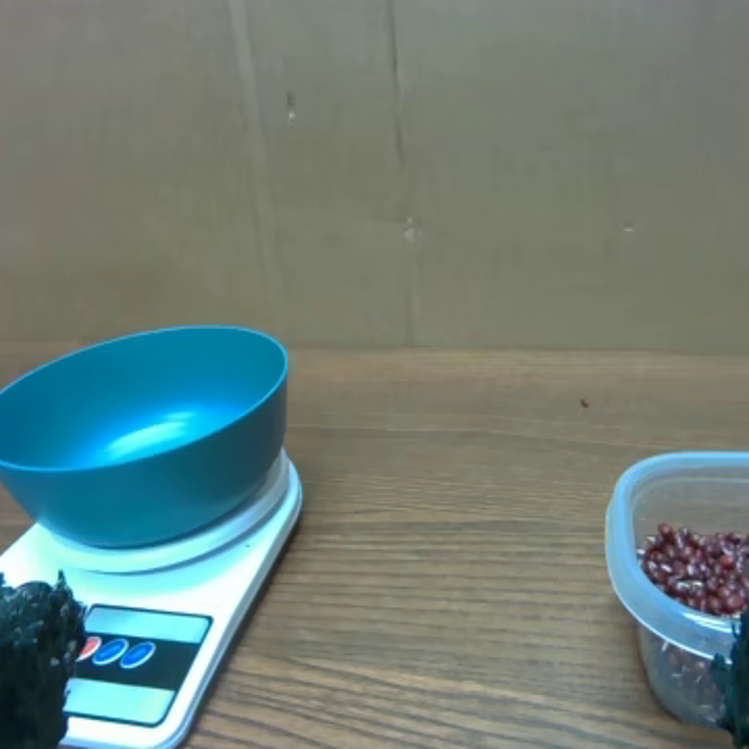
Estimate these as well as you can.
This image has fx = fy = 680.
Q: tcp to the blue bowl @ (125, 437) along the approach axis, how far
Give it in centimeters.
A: 30.4 cm
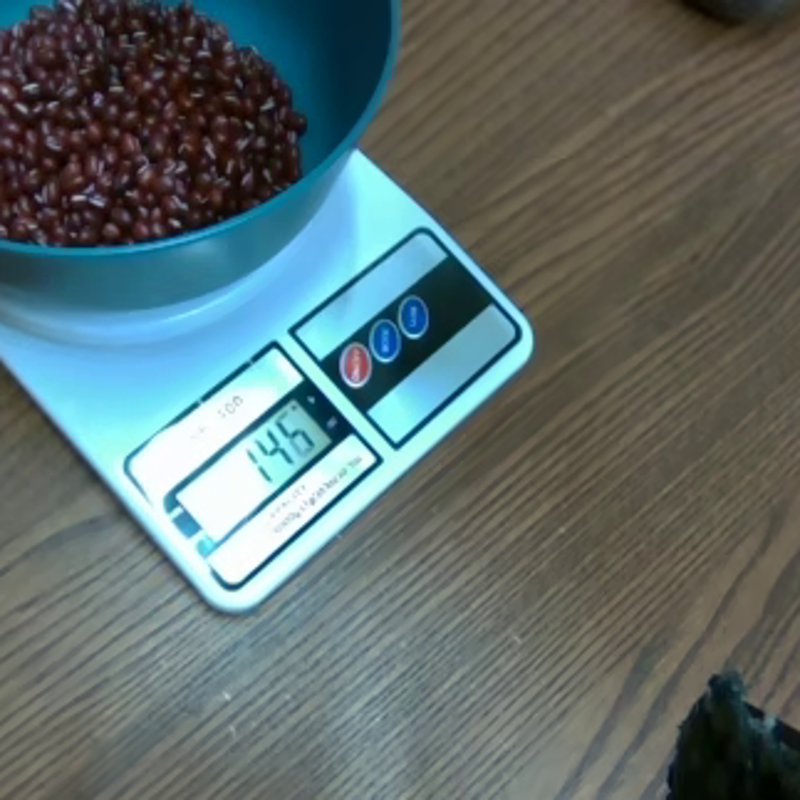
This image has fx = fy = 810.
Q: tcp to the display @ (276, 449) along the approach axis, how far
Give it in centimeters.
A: 17.0 cm
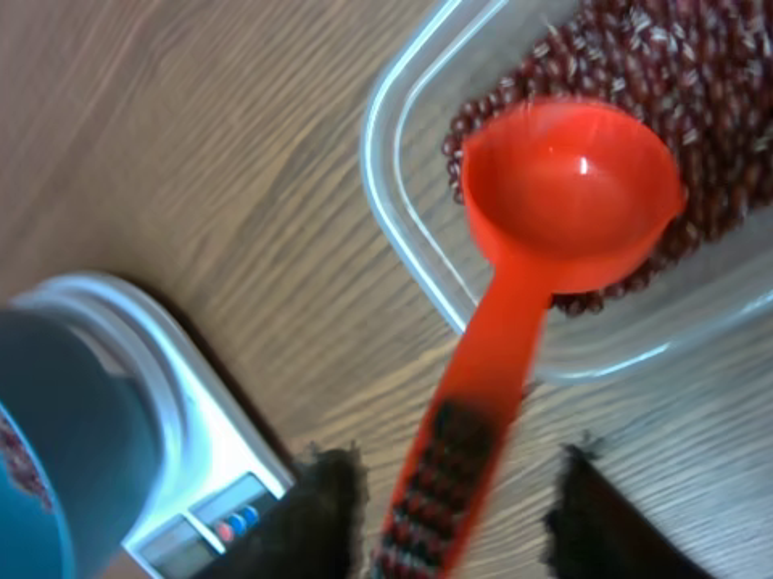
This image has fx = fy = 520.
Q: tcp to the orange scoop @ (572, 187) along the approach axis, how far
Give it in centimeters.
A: 9.2 cm
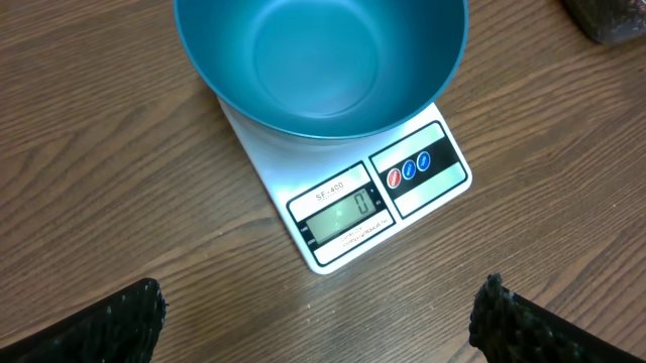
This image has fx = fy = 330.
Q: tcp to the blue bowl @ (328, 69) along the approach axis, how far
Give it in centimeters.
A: 18.4 cm
